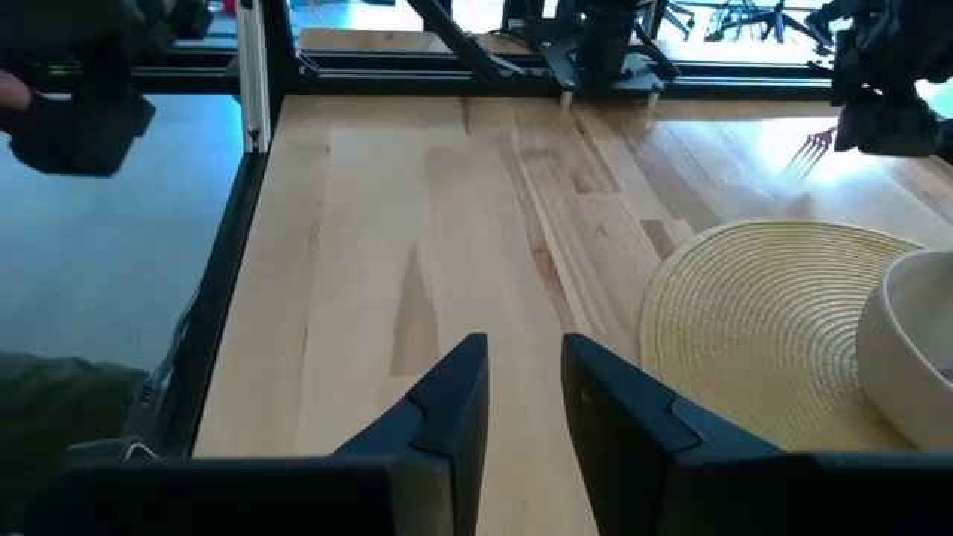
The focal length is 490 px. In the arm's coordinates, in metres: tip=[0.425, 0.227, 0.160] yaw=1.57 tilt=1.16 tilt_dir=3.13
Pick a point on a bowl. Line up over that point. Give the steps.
Bowl: at (915, 407)
Spot straight below the gripper: below the image
Gap right in the image ~ 0.219 m
Gap up in the image ~ 0.066 m
Image right, in the arm's axes = (cos(yaw), sin(yaw)) = (cos(1.57), sin(1.57)) = (0.001, 1.000)
Image up, in the arm's axes = (-sin(yaw), cos(yaw)) = (-1.000, 0.001)
Move = gap right * image right + gap up * image up = 0.219 * (0.001, 1.000) + 0.066 * (-1.000, 0.001) = (-0.066, 0.219) m
Target = tip + move = (0.425, 0.227) + (-0.066, 0.219) = (0.359, 0.446) m
Length of the move = sqrt((-0.066)**2 + 0.219**2) = 0.229 m
Lined up to begin with (within 0.02 m)? 0.229 >= 0.02, so no
